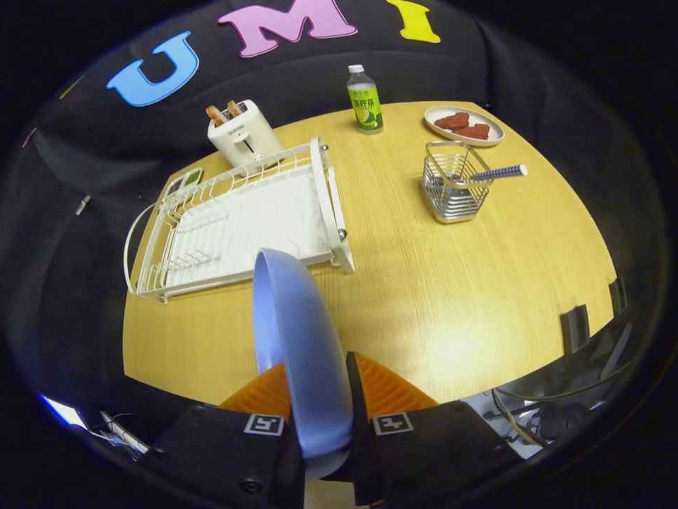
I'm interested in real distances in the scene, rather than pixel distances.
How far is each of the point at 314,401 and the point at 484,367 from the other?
26.5cm

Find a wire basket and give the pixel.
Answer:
(452, 188)

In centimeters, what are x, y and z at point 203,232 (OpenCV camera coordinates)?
(-28.2, -5.4, 42.1)

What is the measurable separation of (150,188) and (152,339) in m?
0.748

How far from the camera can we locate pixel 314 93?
553 mm

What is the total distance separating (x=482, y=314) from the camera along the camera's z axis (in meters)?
0.255

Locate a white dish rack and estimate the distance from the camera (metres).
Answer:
(240, 219), 0.408 metres

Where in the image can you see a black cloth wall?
[85, 170]

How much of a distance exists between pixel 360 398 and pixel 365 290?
229 millimetres

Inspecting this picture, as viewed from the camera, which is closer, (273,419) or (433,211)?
(273,419)

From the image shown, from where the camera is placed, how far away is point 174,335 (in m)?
0.338

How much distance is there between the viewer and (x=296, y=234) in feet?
1.188

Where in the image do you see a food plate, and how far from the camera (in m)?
[465,126], 0.421 m

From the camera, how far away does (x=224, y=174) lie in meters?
0.391

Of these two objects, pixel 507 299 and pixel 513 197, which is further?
pixel 513 197

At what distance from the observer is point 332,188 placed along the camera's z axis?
15.60 inches

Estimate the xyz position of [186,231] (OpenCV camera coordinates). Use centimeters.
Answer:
(-34.2, -6.3, 43.9)

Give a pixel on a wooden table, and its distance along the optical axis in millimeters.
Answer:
(438, 297), 282 millimeters

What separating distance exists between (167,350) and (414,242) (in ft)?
1.664

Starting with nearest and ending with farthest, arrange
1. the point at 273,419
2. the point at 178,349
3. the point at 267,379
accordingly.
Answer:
the point at 273,419
the point at 267,379
the point at 178,349

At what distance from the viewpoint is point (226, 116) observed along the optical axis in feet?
1.286

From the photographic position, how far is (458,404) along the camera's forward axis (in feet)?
0.207
